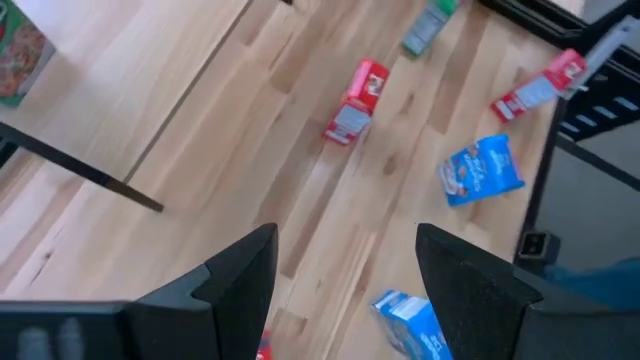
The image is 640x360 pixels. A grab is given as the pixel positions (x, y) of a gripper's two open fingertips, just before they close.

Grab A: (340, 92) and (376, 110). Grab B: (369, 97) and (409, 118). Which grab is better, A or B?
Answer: A

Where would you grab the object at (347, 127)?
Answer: [[340, 84], [381, 105]]

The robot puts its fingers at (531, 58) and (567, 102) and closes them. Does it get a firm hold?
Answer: Yes

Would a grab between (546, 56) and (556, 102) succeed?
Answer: Yes

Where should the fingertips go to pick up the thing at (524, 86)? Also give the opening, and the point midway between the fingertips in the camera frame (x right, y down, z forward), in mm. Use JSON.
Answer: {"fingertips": [[537, 63], [565, 93]], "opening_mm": 65, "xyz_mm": [363, -165, 507]}

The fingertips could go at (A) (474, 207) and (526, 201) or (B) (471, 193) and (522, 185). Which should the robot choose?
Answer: B

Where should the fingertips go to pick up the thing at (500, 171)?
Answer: [[477, 138], [499, 197]]

